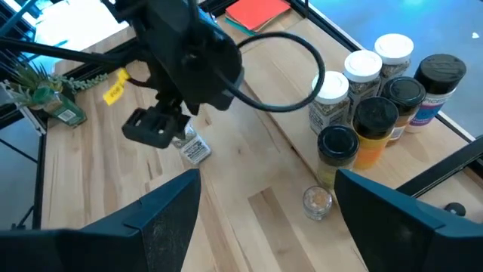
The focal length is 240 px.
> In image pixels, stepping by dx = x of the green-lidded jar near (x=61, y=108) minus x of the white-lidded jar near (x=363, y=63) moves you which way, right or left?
Left
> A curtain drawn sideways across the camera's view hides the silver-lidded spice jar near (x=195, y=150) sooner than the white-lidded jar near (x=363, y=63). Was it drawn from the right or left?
Left
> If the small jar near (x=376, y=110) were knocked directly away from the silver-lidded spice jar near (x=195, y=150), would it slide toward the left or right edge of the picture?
Right
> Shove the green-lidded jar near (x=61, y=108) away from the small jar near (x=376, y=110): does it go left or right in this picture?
Left
